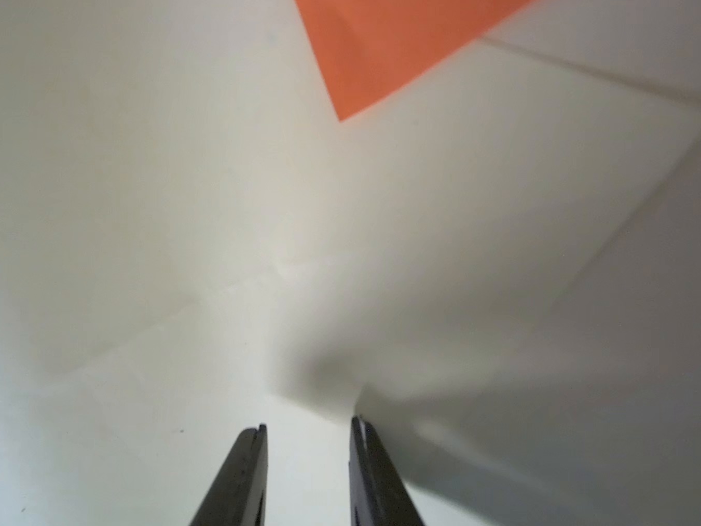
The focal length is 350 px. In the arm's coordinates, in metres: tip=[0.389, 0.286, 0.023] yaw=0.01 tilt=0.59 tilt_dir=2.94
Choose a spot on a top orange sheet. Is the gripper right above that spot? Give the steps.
Top orange sheet: at (388, 12)
Where the gripper would land: (327, 428)
Offset right in the picture ≈ 0.012 m
Offset up in the picture ≈ 0.098 m
Picture right, in the arm's axes = (cos(yaw), sin(yaw)) = (cos(0.01), sin(0.01)) = (1.000, 0.010)
Picture up, in the arm's axes = (-sin(yaw), cos(yaw)) = (-0.010, 1.000)
Move = offset right · picture right + offset up · picture up = 0.012 · (1.000, 0.010) + 0.098 · (-0.010, 1.000) = (0.011, 0.098) m
Goal = tip + move = (0.389, 0.286) + (0.011, 0.098) = (0.400, 0.384) m
Length of the move = √(0.011² + 0.098²) = 0.099 m
Lined up (within 0.02 m)? 0.099 ≥ 0.02, so no
